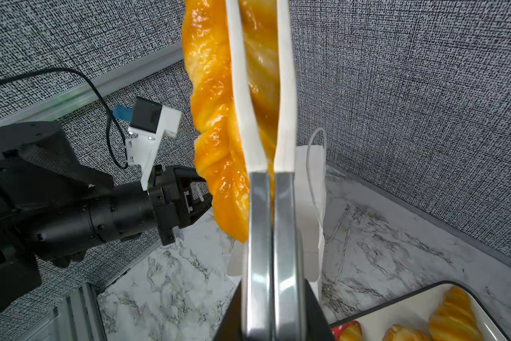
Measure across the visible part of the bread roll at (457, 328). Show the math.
Real size ≈ 7.8 cm
Edge pixels: (432, 338), (476, 322)
Apparent size = √((476 - 432)² + (338 - 322)²) = 47 px
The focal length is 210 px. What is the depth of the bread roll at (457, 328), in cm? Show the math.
Distance from the camera = focal length × real size / apparent size = 210 × 7.8 / 47 = 34.9 cm
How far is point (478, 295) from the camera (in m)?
0.421
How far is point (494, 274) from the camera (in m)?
0.438
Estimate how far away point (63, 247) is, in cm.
20.4
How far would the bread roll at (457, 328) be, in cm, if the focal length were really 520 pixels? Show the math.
Distance from the camera = focal length × real size / apparent size = 520 × 7.8 / 47 = 86.3 cm
